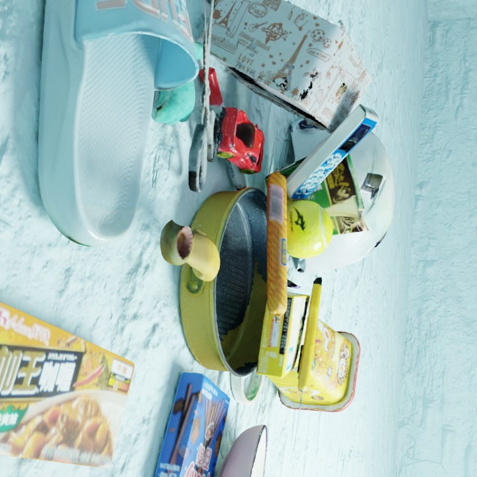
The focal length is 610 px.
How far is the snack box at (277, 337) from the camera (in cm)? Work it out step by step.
Endpoints: (289, 293), (275, 377)
Physical size ≈ 9.7 cm
Apparent size = sqrt((289 - 275)^2 + (377 - 293)^2) = 85 px
Depth = focal length * physical size / apparent size = 610 * 9.7 / 85 = 69.6 cm
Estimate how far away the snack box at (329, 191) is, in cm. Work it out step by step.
Endpoints: (346, 157), (366, 230)
Physical size ≈ 9.3 cm
Apparent size = sqrt((366 - 346)^2 + (230 - 157)^2) = 76 px
Depth = focal length * physical size / apparent size = 610 * 9.3 / 76 = 74.6 cm
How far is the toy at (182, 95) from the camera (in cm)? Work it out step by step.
Endpoints: (195, 42), (179, 121)
Physical size ≈ 6.9 cm
Apparent size = sqrt((195 - 179)^2 + (121 - 42)^2) = 81 px
Depth = focal length * physical size / apparent size = 610 * 6.9 / 81 = 52.0 cm
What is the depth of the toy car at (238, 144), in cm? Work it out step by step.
Endpoints: (241, 109), (241, 172)
Physical size ≈ 6.4 cm
Apparent size = 172 - 109 = 63 px
Depth = focal length * physical size / apparent size = 610 * 6.4 / 63 = 62.0 cm
